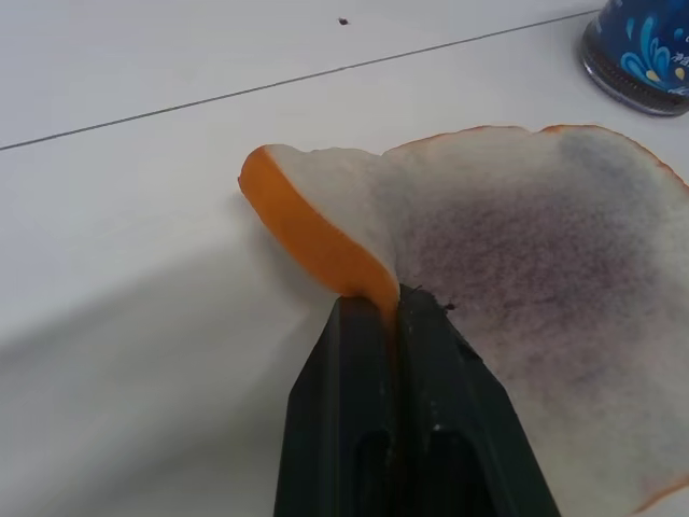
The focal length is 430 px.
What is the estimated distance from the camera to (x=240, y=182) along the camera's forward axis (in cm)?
10.9

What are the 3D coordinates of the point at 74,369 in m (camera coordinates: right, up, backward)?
(-0.058, -0.023, -0.091)

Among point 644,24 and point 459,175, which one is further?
point 644,24

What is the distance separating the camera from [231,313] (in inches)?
4.01

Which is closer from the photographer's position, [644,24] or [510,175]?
[510,175]

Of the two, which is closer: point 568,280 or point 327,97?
point 568,280

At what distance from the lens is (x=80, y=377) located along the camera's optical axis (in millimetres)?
90

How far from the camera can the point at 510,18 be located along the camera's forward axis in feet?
0.649

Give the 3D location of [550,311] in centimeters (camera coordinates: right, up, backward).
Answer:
(5.0, -1.2, -10.3)

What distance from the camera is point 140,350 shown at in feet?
0.313

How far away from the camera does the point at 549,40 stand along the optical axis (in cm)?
19.5

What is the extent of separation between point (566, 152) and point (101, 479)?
5.74 inches

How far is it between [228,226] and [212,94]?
5.4 centimetres

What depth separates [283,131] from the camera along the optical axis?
0.134m

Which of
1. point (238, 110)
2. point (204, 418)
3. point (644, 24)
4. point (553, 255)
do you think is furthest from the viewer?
point (644, 24)

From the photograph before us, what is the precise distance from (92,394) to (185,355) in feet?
0.065

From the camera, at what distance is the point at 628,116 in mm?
176

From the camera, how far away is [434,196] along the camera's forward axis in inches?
4.51

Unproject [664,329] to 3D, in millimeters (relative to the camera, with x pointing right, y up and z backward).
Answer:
(80, -17, -105)

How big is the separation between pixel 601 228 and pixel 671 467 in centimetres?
6.0

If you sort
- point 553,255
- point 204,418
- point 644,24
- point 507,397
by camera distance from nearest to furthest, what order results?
point 507,397 < point 204,418 < point 553,255 < point 644,24

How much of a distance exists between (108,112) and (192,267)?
6.0cm

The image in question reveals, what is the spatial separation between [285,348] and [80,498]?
0.157 feet
